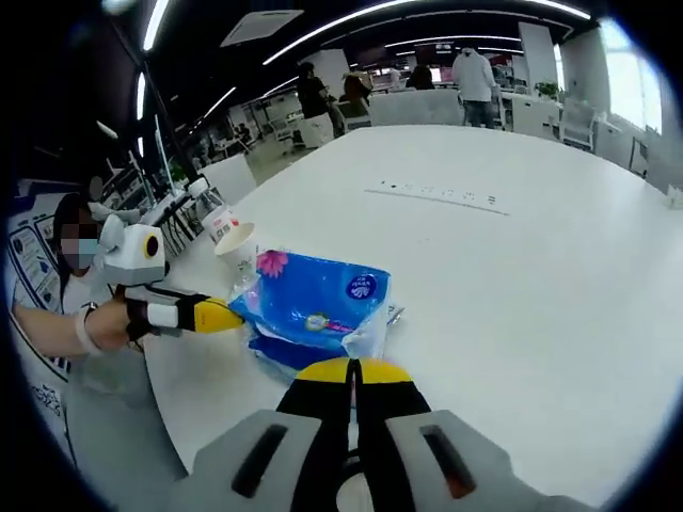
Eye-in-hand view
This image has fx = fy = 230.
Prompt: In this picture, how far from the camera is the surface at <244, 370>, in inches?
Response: 8.8 inches

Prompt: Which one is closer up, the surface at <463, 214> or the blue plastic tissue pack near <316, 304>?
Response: the blue plastic tissue pack near <316, 304>

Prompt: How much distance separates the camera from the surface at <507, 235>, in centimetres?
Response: 26.6 centimetres

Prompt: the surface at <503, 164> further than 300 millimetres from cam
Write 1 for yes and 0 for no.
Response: 1

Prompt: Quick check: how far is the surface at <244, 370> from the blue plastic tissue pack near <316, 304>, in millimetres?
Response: 154 millimetres

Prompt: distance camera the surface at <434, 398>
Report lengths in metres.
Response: 0.160 metres

